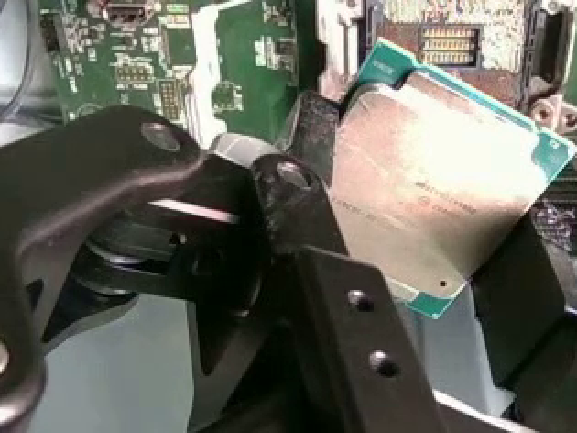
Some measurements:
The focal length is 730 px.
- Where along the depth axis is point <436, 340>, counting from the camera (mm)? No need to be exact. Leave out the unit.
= 260
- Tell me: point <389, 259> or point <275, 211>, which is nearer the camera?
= point <275, 211>
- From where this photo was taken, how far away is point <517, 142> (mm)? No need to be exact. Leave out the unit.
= 134
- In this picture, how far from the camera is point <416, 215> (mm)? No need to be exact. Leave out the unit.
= 144
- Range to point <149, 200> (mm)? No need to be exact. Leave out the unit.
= 107
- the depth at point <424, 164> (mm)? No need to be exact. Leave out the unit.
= 138
